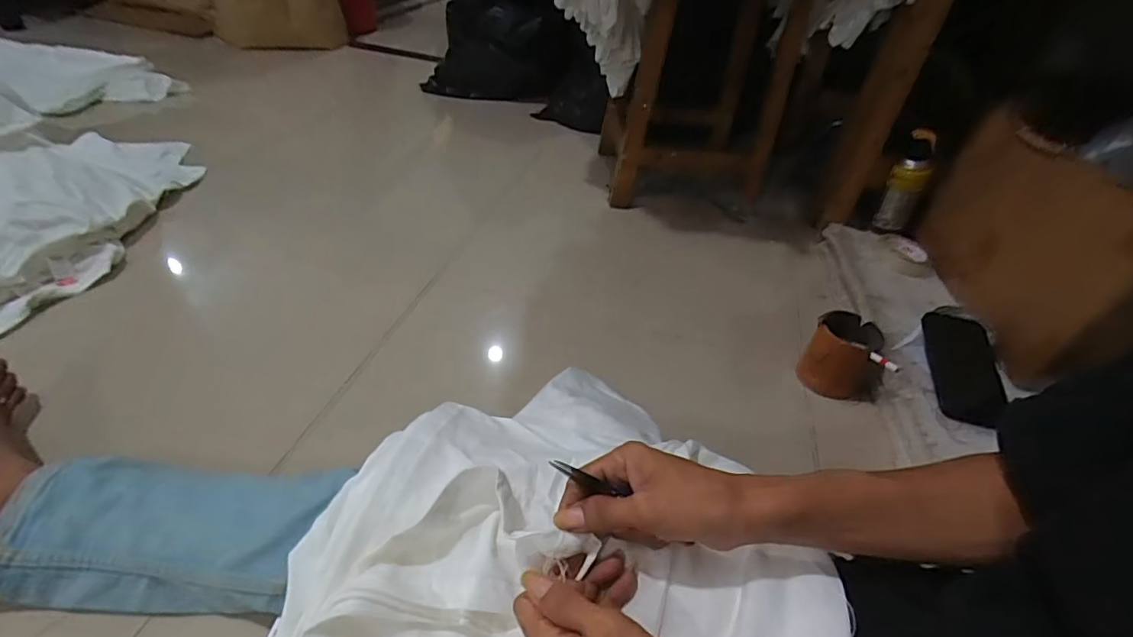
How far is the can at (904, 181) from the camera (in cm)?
94.0
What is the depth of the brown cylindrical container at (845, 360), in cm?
72.0
